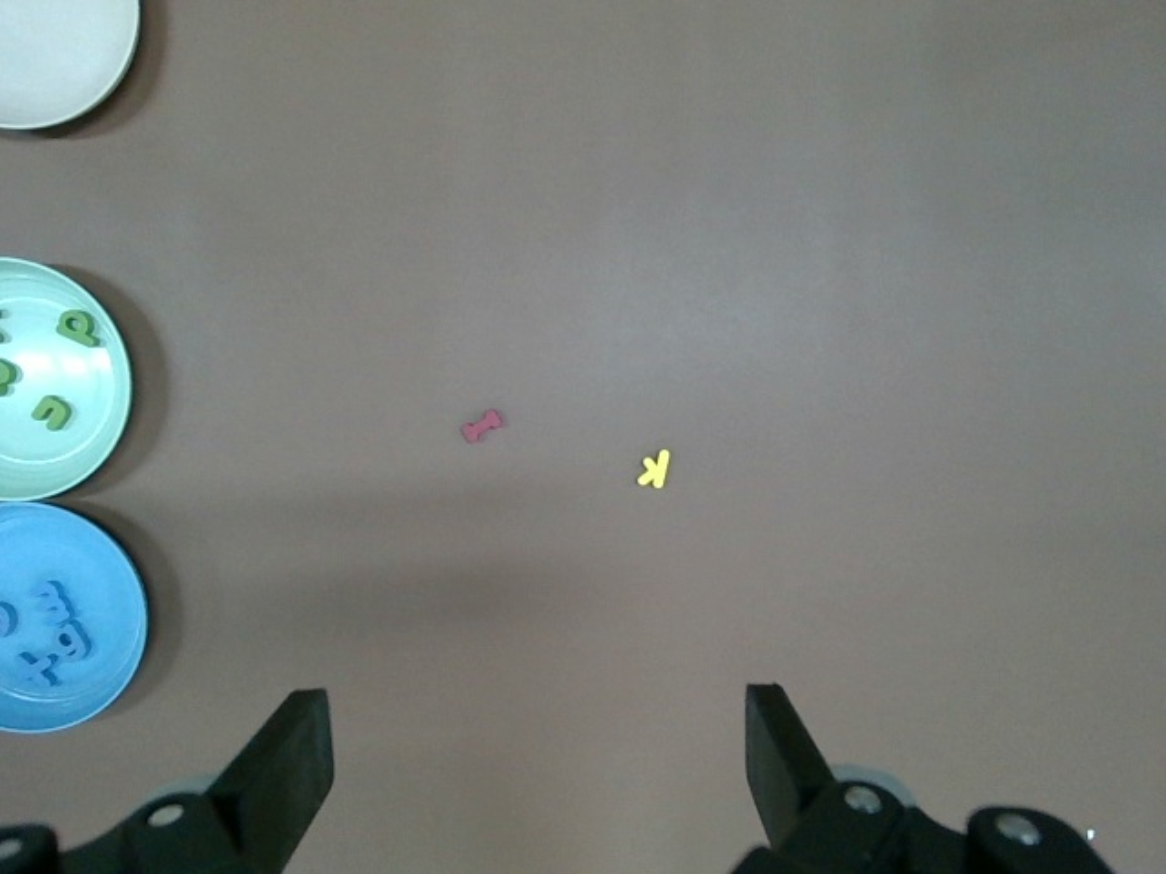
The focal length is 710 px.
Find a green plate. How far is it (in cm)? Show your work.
Pixel: (66, 383)
Opposite edges: (66, 277), (66, 488)
Apparent size = 488 - 277 = 211 px
True size: about 17.4 cm
Depth = focal length * true size / apparent size = 710 * 17.4 / 211 = 58.5 cm
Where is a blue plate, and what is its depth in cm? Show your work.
Pixel: (75, 619)
Opposite edges: (73, 514), (73, 723)
Apparent size = 723 - 514 = 209 px
True size: about 17.8 cm
Depth = focal length * true size / apparent size = 710 * 17.8 / 209 = 60.5 cm
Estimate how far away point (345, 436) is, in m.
0.602
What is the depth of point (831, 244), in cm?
59.5
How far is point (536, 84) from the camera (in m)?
0.582
